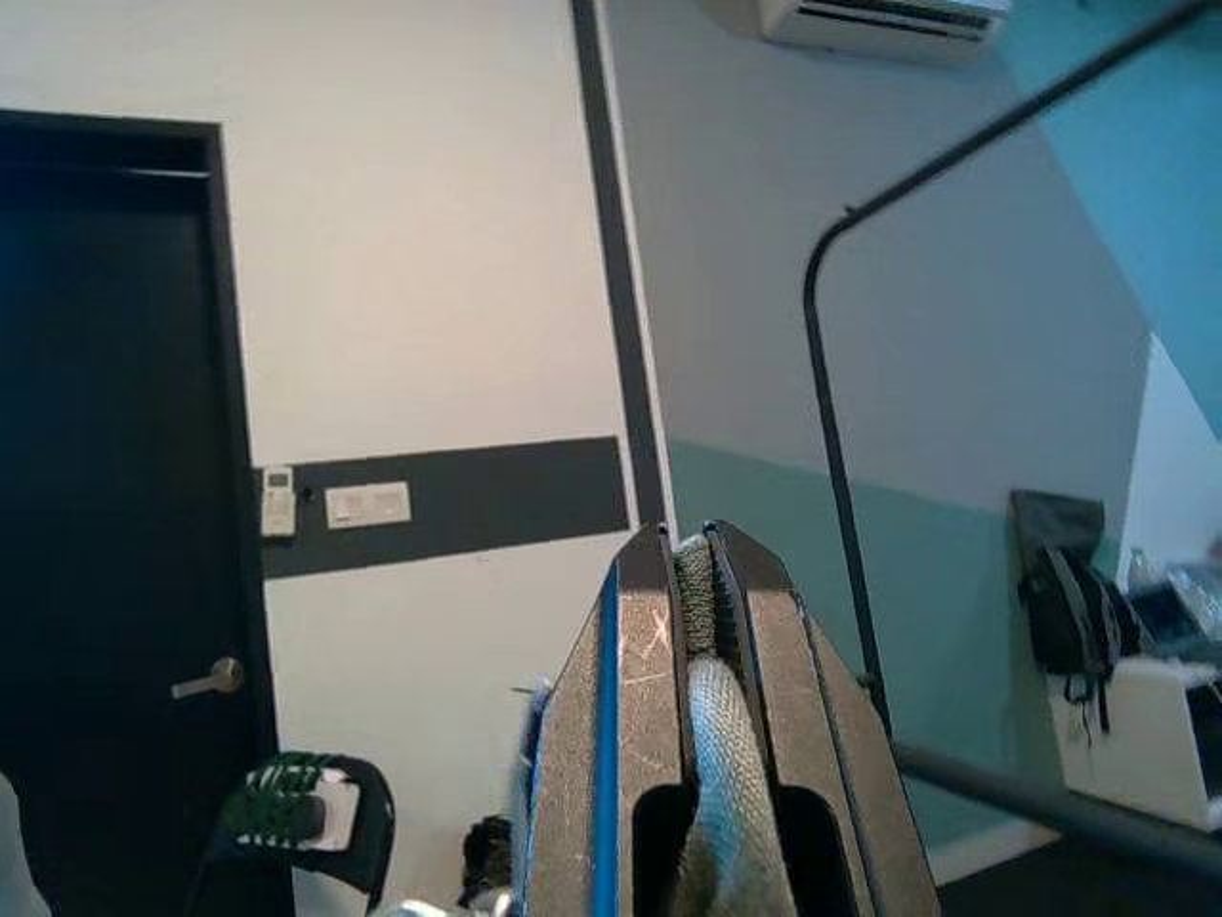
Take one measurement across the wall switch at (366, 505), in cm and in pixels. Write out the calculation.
Actual span: about 14.9 cm
Edges: (328, 509), (409, 501)
Span in the image = sqrt((409 - 328)^2 + (509 - 501)^2) = 81 px
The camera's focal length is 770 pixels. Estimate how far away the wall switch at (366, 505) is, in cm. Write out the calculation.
Depth = focal length * actual span / span in the image = 770 * 14.9 / 81 = 141.6 cm
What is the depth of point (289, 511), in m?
1.41
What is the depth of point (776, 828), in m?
0.07
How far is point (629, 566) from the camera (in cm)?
9.2
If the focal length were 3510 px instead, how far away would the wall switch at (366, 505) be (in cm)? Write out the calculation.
Depth = focal length * actual span / span in the image = 3510 * 14.9 / 81 = 645.7 cm
